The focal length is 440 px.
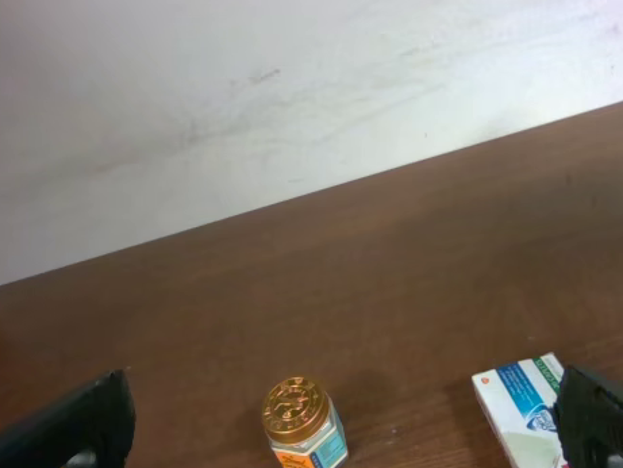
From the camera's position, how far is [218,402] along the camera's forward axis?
339 mm

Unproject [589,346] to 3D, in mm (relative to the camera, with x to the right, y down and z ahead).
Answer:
(184, 75, 273)

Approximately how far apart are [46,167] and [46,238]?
0.113 meters

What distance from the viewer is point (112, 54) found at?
0.542 metres

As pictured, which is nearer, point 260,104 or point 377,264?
point 377,264

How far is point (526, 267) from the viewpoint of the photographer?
1.172ft

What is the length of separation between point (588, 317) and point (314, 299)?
0.748 feet

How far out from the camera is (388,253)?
0.440 m

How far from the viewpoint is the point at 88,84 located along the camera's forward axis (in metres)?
0.557

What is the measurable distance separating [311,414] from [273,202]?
43.0 cm

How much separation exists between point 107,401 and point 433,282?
32.7 centimetres

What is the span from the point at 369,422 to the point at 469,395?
0.067m

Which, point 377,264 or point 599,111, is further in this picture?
point 599,111

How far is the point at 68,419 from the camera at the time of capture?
77 millimetres

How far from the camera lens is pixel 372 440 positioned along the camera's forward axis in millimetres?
269

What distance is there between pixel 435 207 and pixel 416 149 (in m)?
0.149

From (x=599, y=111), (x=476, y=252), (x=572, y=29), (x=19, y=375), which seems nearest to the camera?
(x=476, y=252)

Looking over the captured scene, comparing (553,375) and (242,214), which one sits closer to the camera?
(553,375)

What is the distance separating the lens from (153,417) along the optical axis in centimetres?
34.9

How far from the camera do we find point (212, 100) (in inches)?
22.44

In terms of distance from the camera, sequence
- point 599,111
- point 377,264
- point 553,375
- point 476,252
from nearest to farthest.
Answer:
point 553,375
point 476,252
point 377,264
point 599,111

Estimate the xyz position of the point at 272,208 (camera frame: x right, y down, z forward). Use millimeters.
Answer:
(-54, -35, 625)

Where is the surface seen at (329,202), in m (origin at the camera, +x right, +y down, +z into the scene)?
(0.025, -0.043, 0.590)
